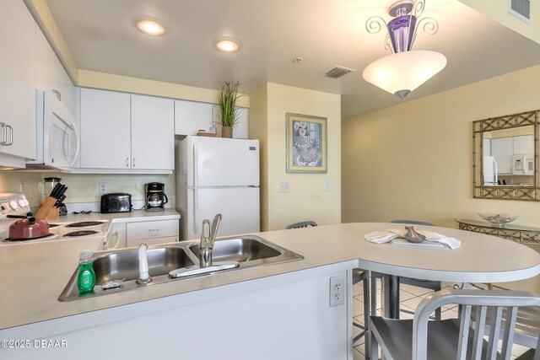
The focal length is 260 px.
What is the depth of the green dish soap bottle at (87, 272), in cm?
77.5
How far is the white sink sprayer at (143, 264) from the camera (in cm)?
86.1
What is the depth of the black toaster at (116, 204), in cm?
274.4
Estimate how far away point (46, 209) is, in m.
2.098
